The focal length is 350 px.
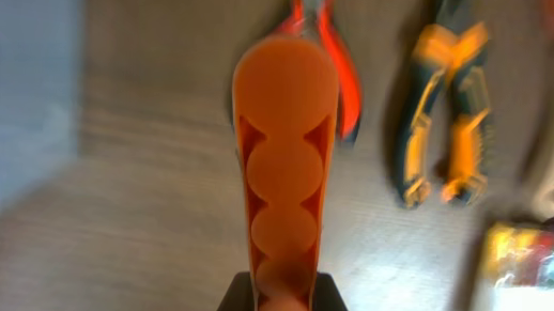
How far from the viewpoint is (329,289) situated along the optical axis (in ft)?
0.262

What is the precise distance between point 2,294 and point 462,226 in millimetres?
338

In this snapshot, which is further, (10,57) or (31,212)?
(31,212)

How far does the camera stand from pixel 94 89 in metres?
0.218

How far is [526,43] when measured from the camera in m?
0.210

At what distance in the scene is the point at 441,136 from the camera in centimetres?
22.4

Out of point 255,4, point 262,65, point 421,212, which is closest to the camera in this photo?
point 262,65

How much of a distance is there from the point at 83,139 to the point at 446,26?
23.1 centimetres

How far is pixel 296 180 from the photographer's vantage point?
7.2 cm

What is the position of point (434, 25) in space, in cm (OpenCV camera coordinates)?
(8.9, -7.3, 19.5)

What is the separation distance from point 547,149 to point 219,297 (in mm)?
243

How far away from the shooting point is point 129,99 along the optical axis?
0.220 m

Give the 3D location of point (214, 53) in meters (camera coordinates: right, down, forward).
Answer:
(-0.038, -0.062, 0.213)

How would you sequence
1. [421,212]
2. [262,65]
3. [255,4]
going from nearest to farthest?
1. [262,65]
2. [255,4]
3. [421,212]

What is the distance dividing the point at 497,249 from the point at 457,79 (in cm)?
12.1

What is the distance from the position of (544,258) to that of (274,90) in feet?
0.837

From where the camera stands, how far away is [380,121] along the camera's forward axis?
22.2cm

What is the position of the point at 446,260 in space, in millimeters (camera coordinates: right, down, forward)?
(122, 76, 247)

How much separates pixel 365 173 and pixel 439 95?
0.067 m

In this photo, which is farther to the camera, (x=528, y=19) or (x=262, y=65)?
(x=528, y=19)

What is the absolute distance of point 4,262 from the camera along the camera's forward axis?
0.248 meters

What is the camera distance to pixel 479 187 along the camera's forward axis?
211 millimetres

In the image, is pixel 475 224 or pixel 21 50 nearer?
pixel 21 50
